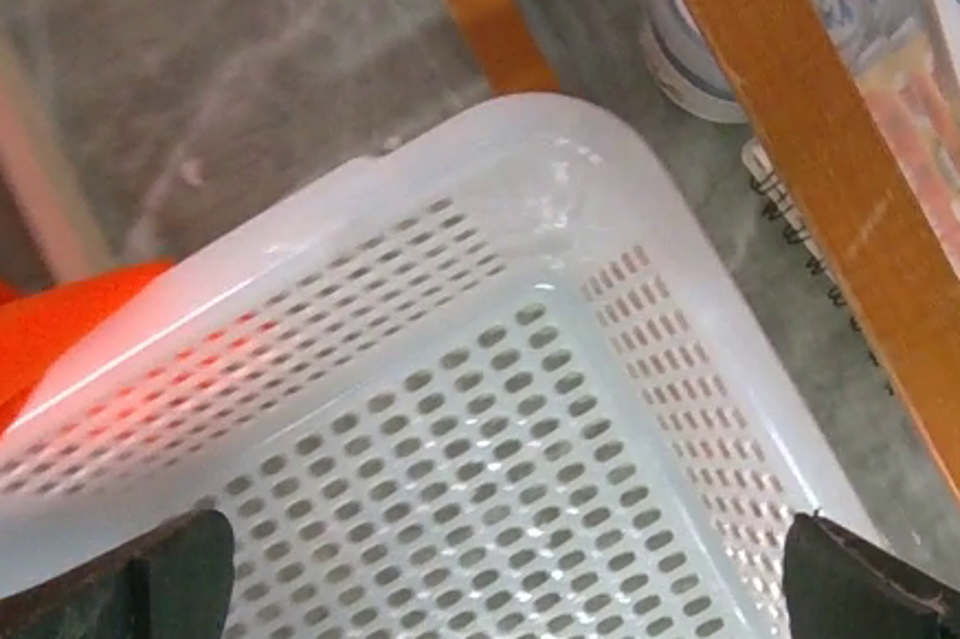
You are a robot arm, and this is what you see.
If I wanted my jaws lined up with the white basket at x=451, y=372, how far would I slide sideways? 2.9 cm left
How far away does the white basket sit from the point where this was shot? approximately 35.5 cm
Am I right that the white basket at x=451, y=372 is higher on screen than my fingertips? yes
